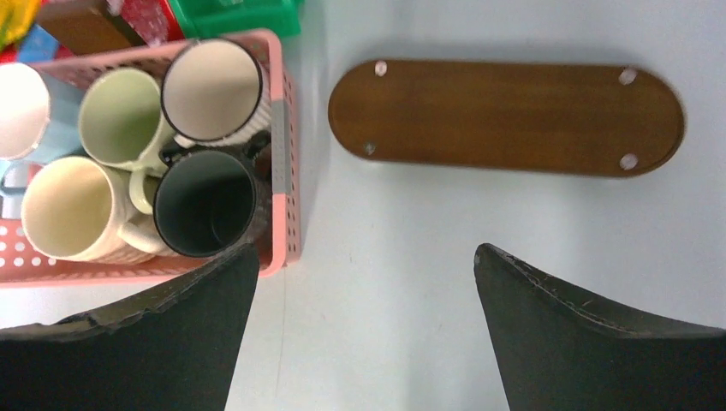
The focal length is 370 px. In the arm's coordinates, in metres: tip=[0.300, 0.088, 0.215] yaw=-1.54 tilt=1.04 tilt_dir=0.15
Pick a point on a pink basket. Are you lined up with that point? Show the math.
Pink basket: at (28, 270)
Spot straight below the gripper: (408, 256)
Gap right in the image ~ -0.369 m
Gap up in the image ~ -0.016 m
Image right, in the arm's axes = (cos(yaw), sin(yaw)) = (cos(-1.54), sin(-1.54)) = (0.031, -1.000)
Image up, in the arm's axes = (-sin(yaw), cos(yaw)) = (1.000, 0.031)
Move = gap right * image right + gap up * image up = -0.369 * (0.031, -1.000) + (-0.016) * (1.000, 0.031) = (-0.027, 0.369) m
New position = tip + move = (0.300, 0.088) + (-0.027, 0.369) = (0.273, 0.457) m
Distance to move = sqrt((-0.027)**2 + 0.369**2) = 0.370 m
Lined up (within 0.02 m)? 0.370 >= 0.02, so no
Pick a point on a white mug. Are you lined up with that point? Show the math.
White mug: at (84, 224)
Spot straight below the gripper: (408, 256)
Gap right in the image ~ -0.300 m
Gap up in the image ~ 0.027 m
Image right, in the arm's axes = (cos(yaw), sin(yaw)) = (cos(-1.54), sin(-1.54)) = (0.031, -1.000)
Image up, in the arm's axes = (-sin(yaw), cos(yaw)) = (1.000, 0.031)
Move = gap right * image right + gap up * image up = -0.300 * (0.031, -1.000) + 0.027 * (1.000, 0.031) = (0.018, 0.301) m
New position = tip + move = (0.300, 0.088) + (0.018, 0.301) = (0.318, 0.389) m
Distance to move = sqrt(0.018**2 + 0.301**2) = 0.302 m
Lined up (within 0.02 m)? 0.302 >= 0.02, so no
